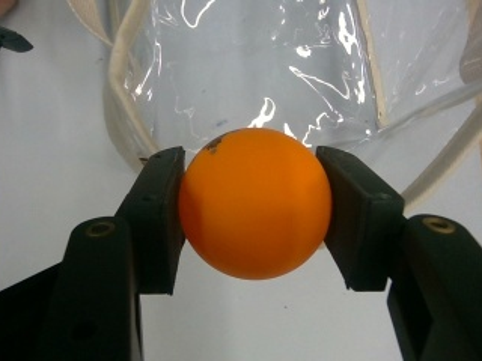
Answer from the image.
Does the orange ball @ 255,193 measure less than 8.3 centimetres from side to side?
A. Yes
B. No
A

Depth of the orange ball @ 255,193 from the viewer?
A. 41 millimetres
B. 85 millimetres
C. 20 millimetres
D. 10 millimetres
B

